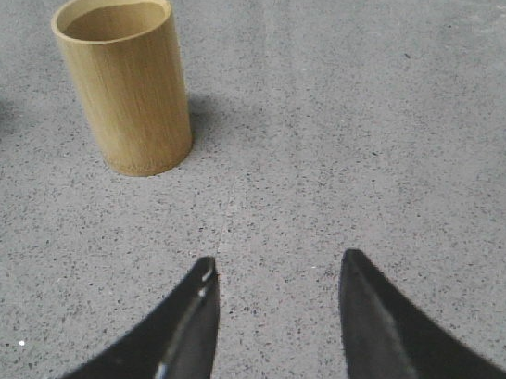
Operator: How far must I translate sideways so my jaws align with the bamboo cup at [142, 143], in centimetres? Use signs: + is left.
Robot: +11.1
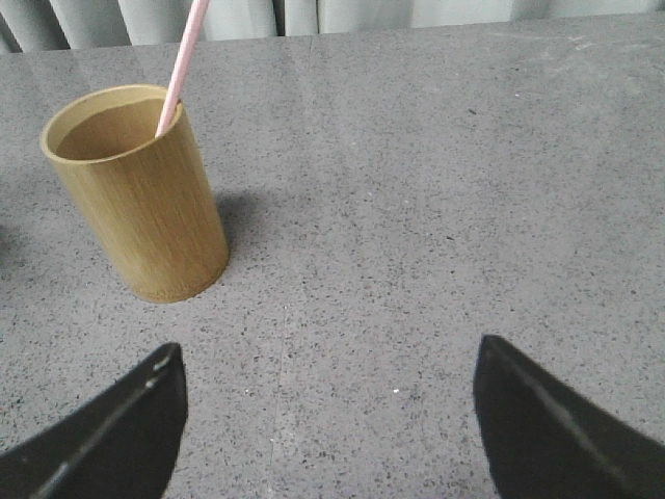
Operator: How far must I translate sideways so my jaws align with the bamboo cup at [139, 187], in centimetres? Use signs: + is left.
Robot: +11.0
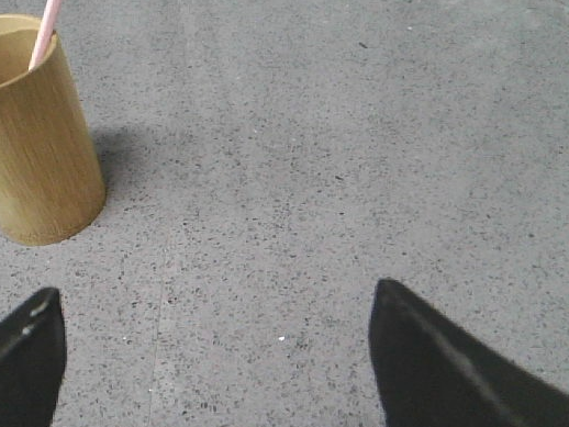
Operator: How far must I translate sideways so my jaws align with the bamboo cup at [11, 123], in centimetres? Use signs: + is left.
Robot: +11.3
